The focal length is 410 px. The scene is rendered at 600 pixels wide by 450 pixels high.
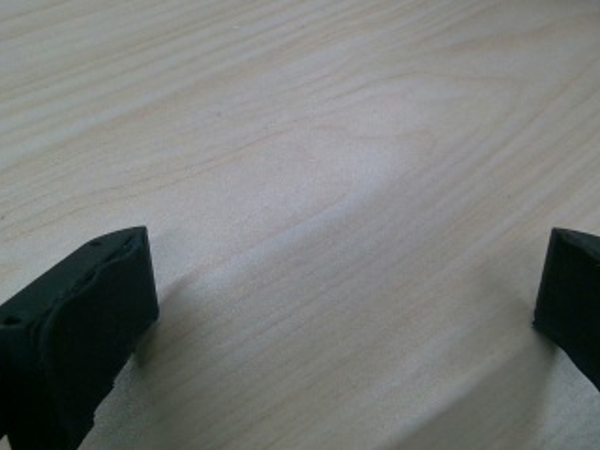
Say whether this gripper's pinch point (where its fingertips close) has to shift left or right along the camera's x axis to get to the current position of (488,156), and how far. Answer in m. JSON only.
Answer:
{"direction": "right", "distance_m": 0.042}

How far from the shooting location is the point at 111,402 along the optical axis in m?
0.09

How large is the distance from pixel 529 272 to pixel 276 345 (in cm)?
6.6

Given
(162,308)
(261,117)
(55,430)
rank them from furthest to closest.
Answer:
(261,117) → (162,308) → (55,430)

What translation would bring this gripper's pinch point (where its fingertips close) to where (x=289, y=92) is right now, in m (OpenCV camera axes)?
(-0.016, -0.049, 0.016)

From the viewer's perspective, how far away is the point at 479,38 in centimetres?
13.8

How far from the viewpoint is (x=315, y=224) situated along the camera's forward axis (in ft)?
0.35

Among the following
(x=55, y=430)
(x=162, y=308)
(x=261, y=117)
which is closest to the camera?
(x=55, y=430)

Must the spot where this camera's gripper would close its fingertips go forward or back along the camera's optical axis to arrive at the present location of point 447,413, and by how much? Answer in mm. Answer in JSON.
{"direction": "back", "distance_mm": 26}

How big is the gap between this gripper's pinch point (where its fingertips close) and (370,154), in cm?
2.9

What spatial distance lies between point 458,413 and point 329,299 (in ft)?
0.12

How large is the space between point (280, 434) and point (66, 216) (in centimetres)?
7.9

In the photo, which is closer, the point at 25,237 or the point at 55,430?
the point at 55,430

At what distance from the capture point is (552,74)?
13.0 cm

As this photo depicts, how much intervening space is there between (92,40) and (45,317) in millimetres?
118

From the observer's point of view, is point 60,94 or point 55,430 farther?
point 60,94

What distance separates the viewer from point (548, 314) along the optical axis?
89mm

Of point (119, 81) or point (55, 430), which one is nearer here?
point (55, 430)

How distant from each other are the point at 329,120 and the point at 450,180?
0.04m

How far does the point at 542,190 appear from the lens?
0.11 m

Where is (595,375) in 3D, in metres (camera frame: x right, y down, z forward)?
(0.053, 0.027, 0.071)

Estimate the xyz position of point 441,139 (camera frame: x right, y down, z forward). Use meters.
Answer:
(0.042, -0.025, 0.120)

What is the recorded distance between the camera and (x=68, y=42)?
0.14 metres

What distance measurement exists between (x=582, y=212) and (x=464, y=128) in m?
0.04

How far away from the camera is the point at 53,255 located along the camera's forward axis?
106mm

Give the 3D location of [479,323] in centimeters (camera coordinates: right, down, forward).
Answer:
(4.3, 2.3, 9.5)

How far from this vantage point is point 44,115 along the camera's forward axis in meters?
0.13
